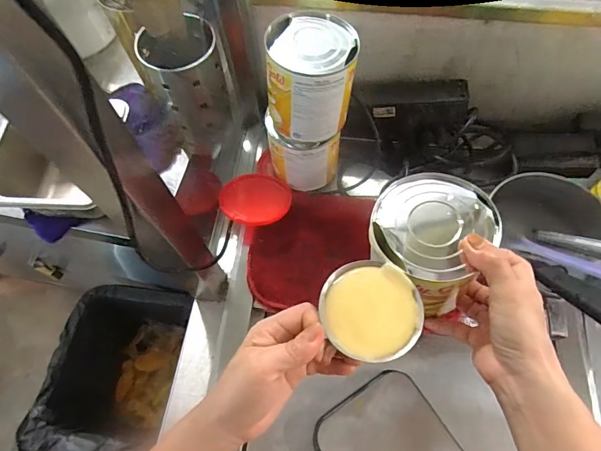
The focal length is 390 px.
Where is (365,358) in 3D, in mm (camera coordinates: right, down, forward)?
(46, 94, 275)

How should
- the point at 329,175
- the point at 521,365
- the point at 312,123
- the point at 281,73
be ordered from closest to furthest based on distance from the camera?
the point at 521,365, the point at 281,73, the point at 312,123, the point at 329,175

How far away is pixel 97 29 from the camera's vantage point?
72.0 centimetres

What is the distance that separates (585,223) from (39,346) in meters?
1.58

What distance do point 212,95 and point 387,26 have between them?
25.5 centimetres

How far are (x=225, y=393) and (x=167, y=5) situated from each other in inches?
17.54

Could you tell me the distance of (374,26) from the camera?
1.691 ft

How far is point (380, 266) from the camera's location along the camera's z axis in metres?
0.30

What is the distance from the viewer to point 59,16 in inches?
25.71

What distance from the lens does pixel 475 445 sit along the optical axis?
1.549 feet

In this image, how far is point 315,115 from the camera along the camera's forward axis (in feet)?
1.48

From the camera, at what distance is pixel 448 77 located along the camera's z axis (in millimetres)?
573

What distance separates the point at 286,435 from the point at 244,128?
17.99 inches

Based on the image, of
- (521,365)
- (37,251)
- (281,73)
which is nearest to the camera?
(521,365)

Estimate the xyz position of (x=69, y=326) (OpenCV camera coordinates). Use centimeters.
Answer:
(-52.1, 22.8, 89.0)

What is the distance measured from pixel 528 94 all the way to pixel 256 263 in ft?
1.52

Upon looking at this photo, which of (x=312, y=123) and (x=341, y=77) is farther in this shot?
(x=312, y=123)

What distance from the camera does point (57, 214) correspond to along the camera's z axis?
0.56 meters

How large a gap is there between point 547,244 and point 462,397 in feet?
0.71

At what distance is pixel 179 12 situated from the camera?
1.622 ft

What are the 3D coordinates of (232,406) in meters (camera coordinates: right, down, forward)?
(-0.046, 0.122, 0.262)

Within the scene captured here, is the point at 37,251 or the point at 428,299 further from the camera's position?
the point at 37,251
